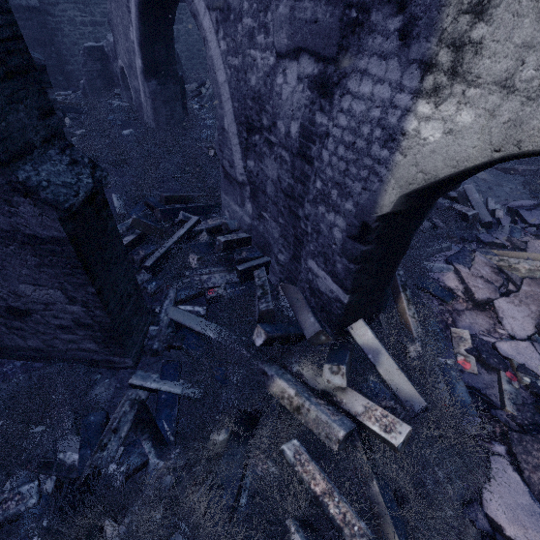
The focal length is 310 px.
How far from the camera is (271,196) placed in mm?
4120

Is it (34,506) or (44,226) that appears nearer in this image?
(44,226)

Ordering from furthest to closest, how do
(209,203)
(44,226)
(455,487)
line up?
(209,203)
(455,487)
(44,226)

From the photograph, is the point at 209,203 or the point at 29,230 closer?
the point at 29,230

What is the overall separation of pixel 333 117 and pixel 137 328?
9.76ft

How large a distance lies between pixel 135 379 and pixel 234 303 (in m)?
1.46

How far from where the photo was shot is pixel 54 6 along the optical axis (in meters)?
11.1

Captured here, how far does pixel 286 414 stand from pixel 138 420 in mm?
1475

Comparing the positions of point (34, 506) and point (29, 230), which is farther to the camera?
point (34, 506)

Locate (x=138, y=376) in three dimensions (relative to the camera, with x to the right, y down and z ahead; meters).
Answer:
(-1.44, 1.18, 3.38)

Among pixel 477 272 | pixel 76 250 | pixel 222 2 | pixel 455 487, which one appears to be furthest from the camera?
pixel 477 272

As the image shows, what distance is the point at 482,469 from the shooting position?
9.67ft

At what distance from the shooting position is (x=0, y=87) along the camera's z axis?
1.93m

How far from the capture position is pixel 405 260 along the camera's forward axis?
15.7 feet

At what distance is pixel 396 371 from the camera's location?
10.8ft

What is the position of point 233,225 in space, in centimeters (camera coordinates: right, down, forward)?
(-59, -70, 505)

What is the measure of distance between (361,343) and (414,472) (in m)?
1.33

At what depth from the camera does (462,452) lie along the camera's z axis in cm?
290

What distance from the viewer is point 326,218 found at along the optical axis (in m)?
3.14

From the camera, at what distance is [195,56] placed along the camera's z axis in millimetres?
14425

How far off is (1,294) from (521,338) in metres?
6.03

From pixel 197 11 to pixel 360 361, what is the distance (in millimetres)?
4940

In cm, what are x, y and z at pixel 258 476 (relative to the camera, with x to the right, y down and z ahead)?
(-9, 175, 256)
